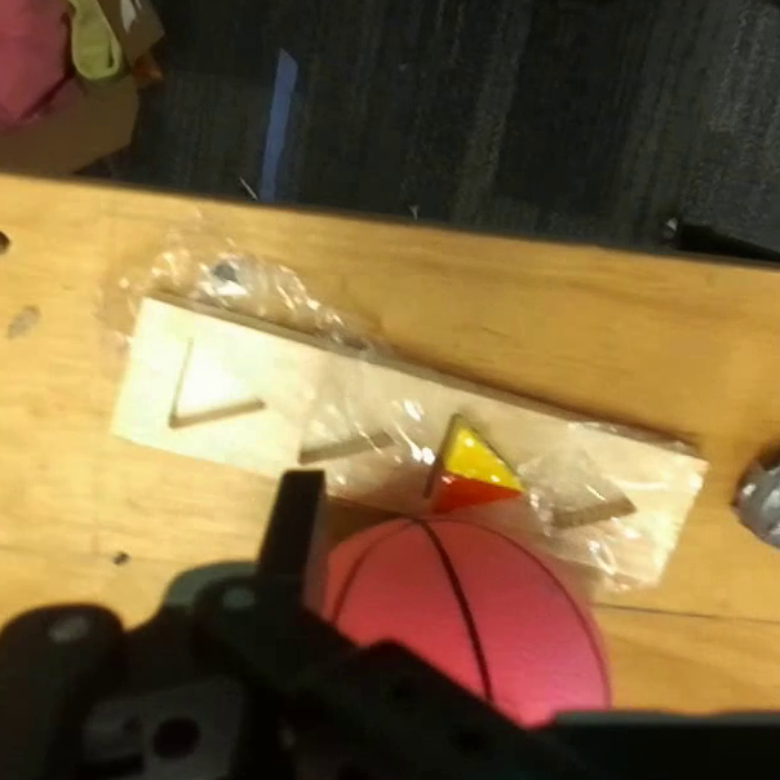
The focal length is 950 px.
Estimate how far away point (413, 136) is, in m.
1.207
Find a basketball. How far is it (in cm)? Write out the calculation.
Location: (437, 585)
Edges: (341, 543), (607, 675)
Span in the image = sqrt((607 - 341)^2 + (675 - 543)^2) = 297 px
Actual span ≈ 9.3 cm
Distance = focal length * actual span / span in the image = 950 * 9.3 / 297 = 29.7 cm
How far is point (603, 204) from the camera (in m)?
1.248
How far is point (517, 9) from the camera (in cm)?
117.2
